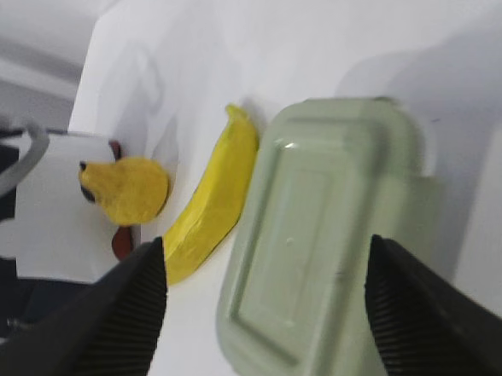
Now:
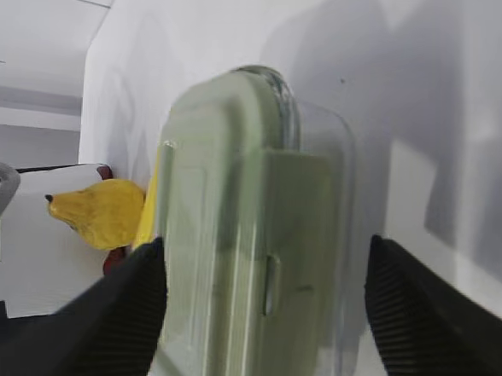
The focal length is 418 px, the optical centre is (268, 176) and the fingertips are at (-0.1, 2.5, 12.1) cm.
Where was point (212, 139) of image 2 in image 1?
[347, 153]
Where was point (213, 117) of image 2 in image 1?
[350, 135]
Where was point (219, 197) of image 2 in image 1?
[354, 202]
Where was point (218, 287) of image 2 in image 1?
[342, 275]
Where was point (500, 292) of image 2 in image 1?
out of view
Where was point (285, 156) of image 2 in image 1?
[421, 179]
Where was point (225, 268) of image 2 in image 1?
[353, 261]
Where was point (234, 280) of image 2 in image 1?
[359, 272]
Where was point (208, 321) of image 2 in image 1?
[326, 300]
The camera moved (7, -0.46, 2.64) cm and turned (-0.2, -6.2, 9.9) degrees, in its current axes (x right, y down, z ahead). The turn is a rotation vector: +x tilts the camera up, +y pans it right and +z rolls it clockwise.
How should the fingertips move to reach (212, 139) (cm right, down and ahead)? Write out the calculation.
Match in image 1: (347, 153)
Lens distortion: small
Corrected for the turn = (347, 153) rotated by (0.2, 6.2, -9.9) degrees = (389, 133)
Parallax in x = 389 - 212 = 177 px
Pixels from centre = 389 - 268 = 121 px
Depth = (focal length * move right - pixels from centre * move ahead) / parallax = (418 * 7 - 121 * 2.64) / 177 = (2926 - 319.44) / 177 = 2606.56 / 177 = 14.7 cm
Right of the camera = (x - centre x) * depth / focal length = (212 - 268) * 14.7 / 418 = -2.0 cm
Down from the camera = (y - centre y) * depth / focal length = (139 - 176) * 14.7 / 418 = -1.3 cm
From the fingertips = (right, down, depth) - fingertips = (-2.0, -1.3, 14.7) - (-0.1, 2.5, 12.1) = (-1.9, -3.8, 2.6) cm
Is that point where the fingertips would close? no
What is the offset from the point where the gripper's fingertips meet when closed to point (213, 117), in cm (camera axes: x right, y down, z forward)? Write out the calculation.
Match in image 1: (350, 135)
Lens distortion: small
Corrected for the turn = (350, 135) rotated by (0.2, 6.2, -9.9) degrees = (389, 115)
Parallax in x = 389 - 213 = 176 px
Pixels from centre = 389 - 268 = 121 px
Depth = (focal length * move right - pixels from centre * move ahead) / parallax = (418 * 7 - 121 * 2.64) / 176 = (2926 - 319.44) / 176 = 2606.56 / 176 = 14.8 cm
Right of the camera = (x - centre x) * depth / focal length = (213 - 268) * 14.8 / 418 = -1.9 cm
Down from the camera = (y - centre y) * depth / focal length = (117 - 176) * 14.8 / 418 = -2.1 cm
From the fingertips = (right, down, depth) - fingertips = (-1.9, -2.1, 14.8) - (-0.1, 2.5, 12.1) = (-1.8, -4.6, 2.7) cm
Is that point where the fingertips would close? no
